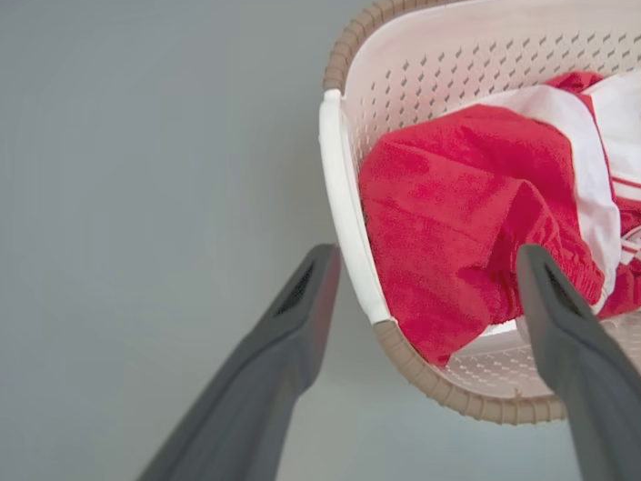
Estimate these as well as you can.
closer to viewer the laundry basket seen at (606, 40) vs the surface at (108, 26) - The laundry basket seen at (606, 40)
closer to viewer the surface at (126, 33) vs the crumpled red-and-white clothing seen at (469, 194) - The crumpled red-and-white clothing seen at (469, 194)
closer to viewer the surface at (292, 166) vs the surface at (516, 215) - The surface at (516, 215)
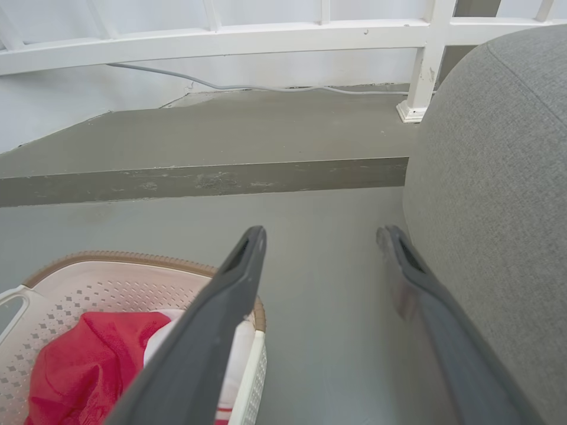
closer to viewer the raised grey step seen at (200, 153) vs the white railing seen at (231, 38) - The white railing
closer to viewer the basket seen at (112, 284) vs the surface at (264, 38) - The basket seen at (112, 284)
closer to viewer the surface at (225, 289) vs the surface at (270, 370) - The surface at (225, 289)
